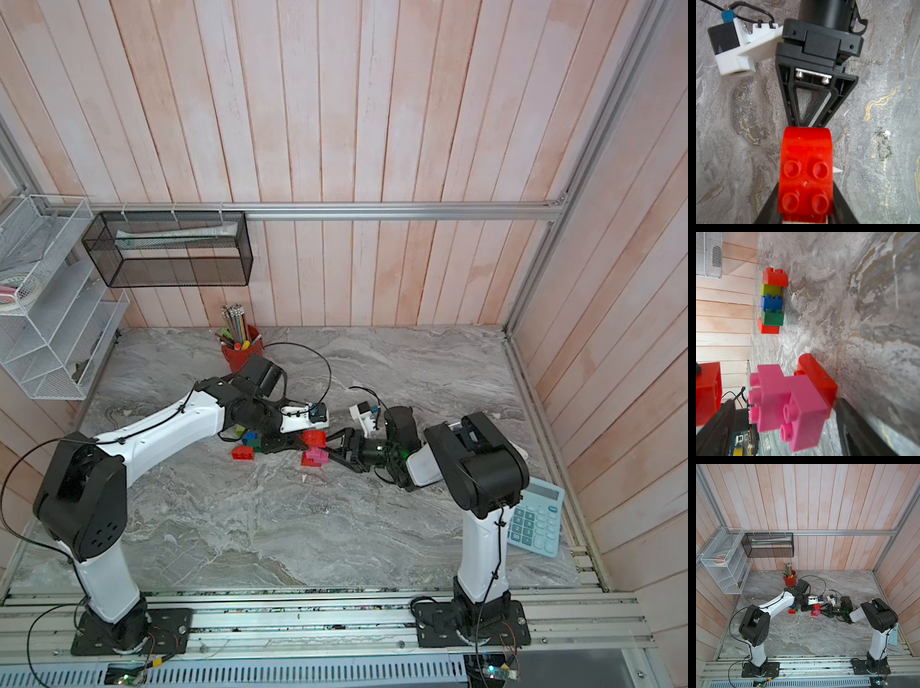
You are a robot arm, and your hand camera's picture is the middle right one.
Relative to my fingers, the red brick at (x=816, y=377) is on my right.
Counting only the direction the gripper points, the red brick at (x=816, y=377) is ahead of the jaw tips by 1.0 inches.
